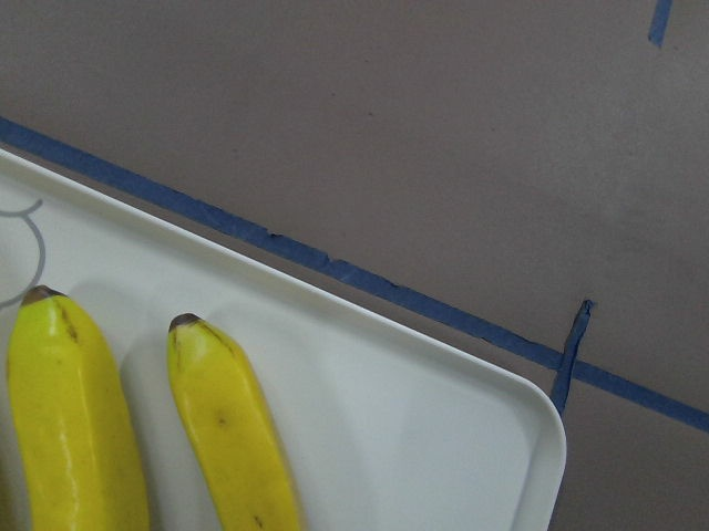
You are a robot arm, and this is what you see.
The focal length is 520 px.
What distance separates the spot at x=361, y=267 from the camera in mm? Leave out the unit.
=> 249
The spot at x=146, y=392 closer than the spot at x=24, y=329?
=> No.
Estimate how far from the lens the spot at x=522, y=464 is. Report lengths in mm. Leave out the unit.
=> 248
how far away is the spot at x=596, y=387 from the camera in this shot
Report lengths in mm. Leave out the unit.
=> 267
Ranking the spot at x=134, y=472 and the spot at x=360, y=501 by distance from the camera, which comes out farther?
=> spot at x=360, y=501
